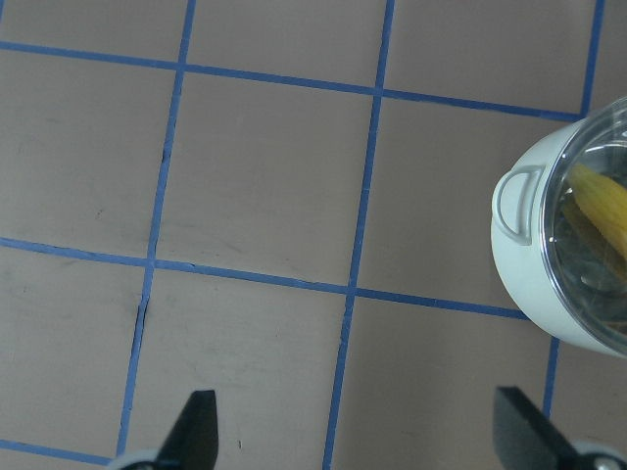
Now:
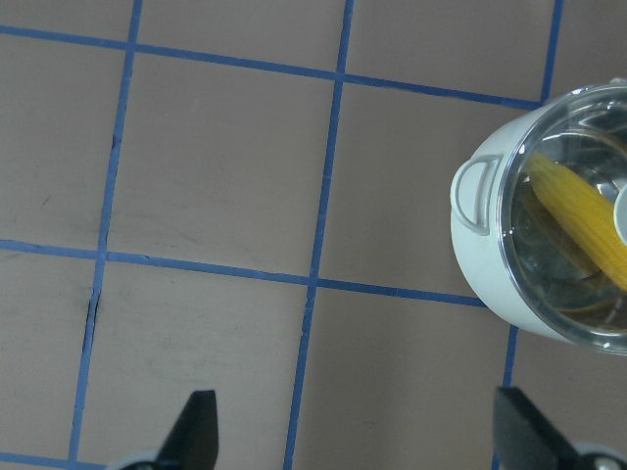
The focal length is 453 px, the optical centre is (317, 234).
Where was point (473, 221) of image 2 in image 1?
[515, 231]
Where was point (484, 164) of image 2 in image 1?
[526, 175]
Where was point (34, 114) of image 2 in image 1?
[92, 130]
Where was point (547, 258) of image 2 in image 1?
[590, 269]
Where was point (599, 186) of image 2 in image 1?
out of view
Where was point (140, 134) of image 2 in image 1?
[188, 148]
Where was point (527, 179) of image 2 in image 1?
[570, 190]
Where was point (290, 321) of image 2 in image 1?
[329, 330]
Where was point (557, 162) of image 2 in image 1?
[601, 173]
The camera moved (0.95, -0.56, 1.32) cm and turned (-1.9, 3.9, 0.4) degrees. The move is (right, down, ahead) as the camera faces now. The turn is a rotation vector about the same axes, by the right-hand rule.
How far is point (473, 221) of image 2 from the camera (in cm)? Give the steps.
Match in image 1: (515, 231)
Lens distortion: small
Corrected for the turn = (515, 231) rotated by (1.9, -3.9, -0.4) degrees = (479, 215)
Shift in x = 479 − 473 = 6 px, too small to triangulate
Estimated depth ≈ 42.1 cm
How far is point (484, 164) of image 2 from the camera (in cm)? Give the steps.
Match in image 1: (526, 175)
Lens distortion: small
Corrected for the turn = (526, 175) rotated by (1.9, -3.9, -0.4) degrees = (490, 160)
Shift in x = 490 − 484 = 6 px, too small to triangulate
Estimated depth ≈ 42.3 cm
